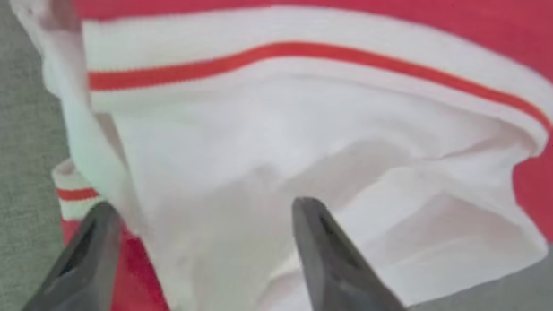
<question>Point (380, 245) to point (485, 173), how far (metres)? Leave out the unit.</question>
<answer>0.050</answer>
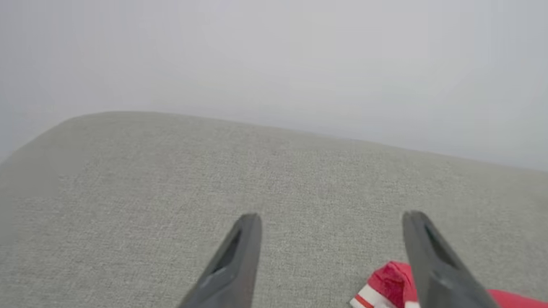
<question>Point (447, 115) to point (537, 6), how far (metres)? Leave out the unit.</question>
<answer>0.206</answer>
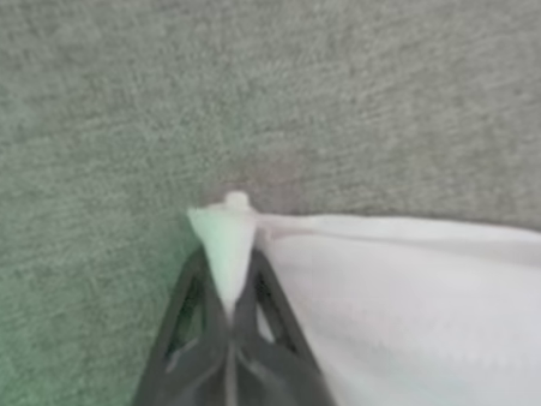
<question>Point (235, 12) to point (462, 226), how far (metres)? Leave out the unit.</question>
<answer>0.060</answer>
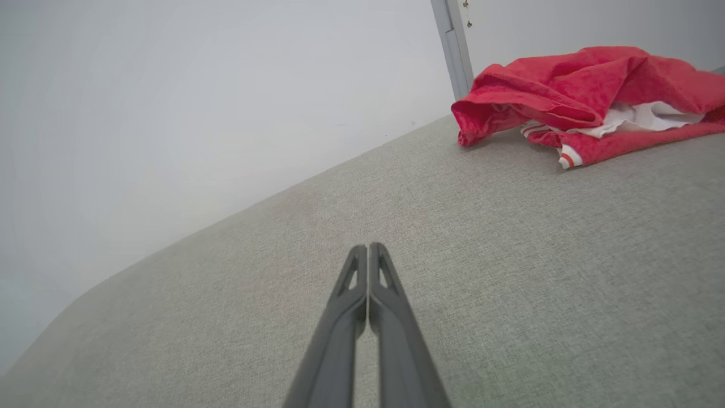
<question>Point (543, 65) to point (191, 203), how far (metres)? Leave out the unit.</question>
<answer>0.736</answer>
